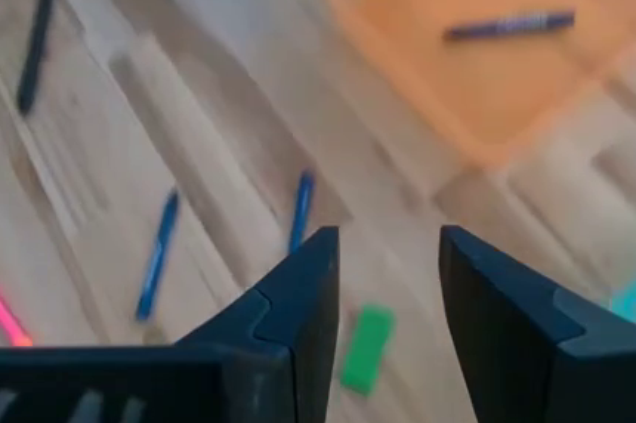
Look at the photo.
Input: Is the green eraser at (369,346) less than 300 millimetres away from the gripper tips or not? (yes/no)
Output: yes
